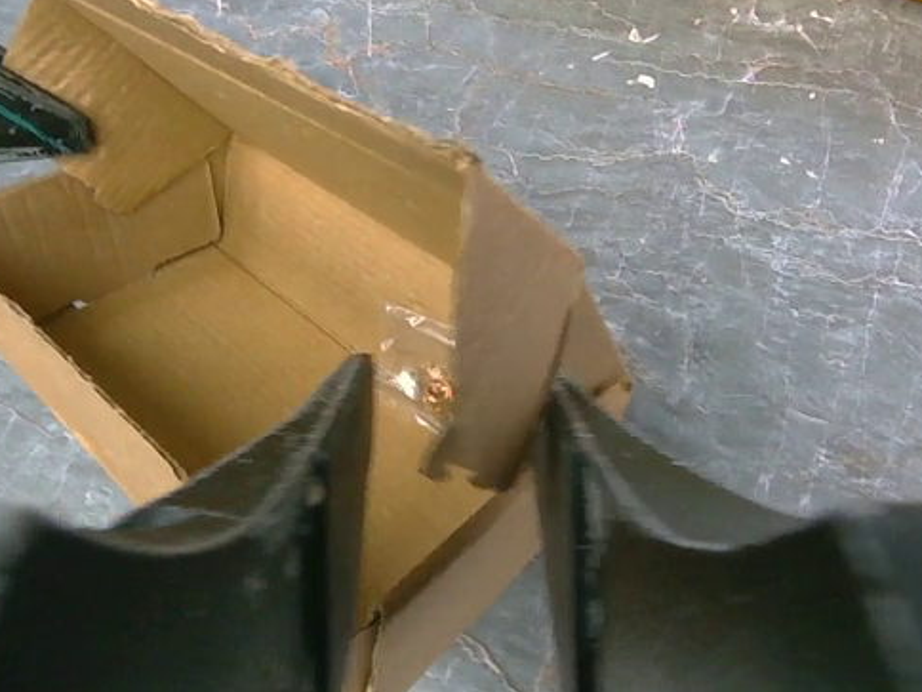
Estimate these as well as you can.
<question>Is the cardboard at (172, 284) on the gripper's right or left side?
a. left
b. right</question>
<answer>a</answer>
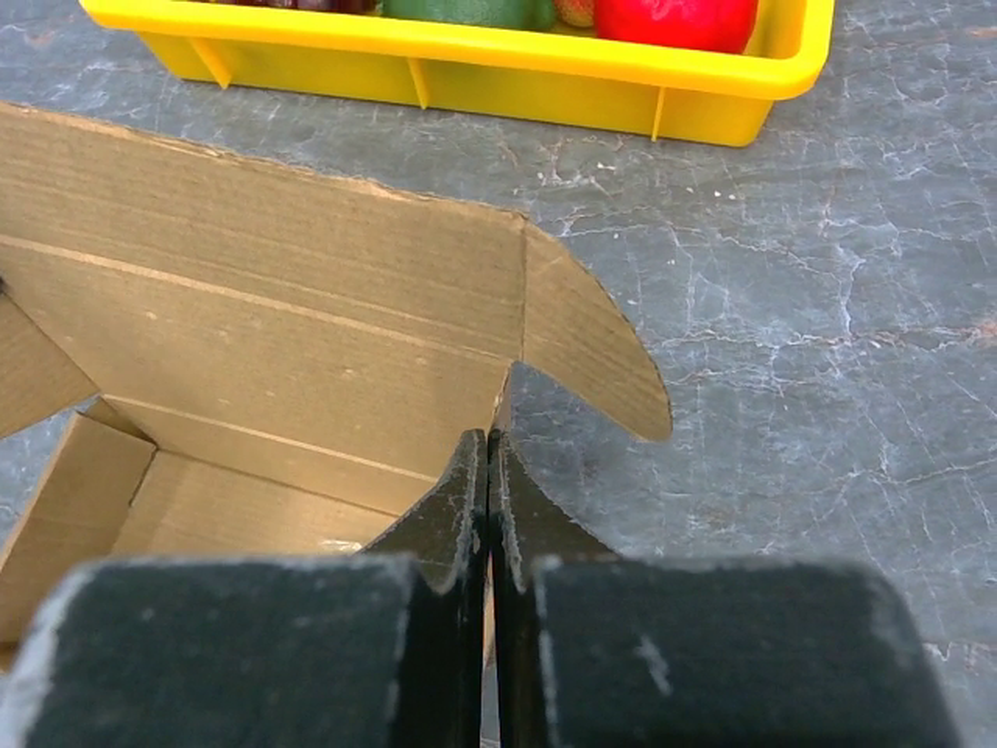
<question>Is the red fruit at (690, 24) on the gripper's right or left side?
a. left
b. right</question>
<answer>b</answer>
